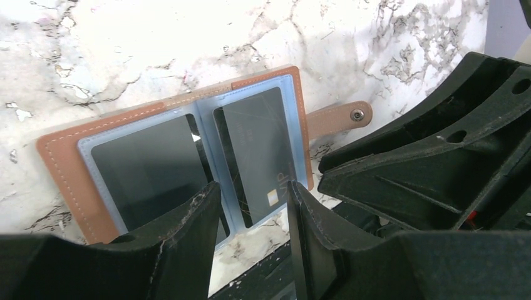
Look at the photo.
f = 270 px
* **the dark card at <151, 162> horizontal side vs hand:** left
* **fingertip-to-black card at <251, 124> distance:** 4 centimeters
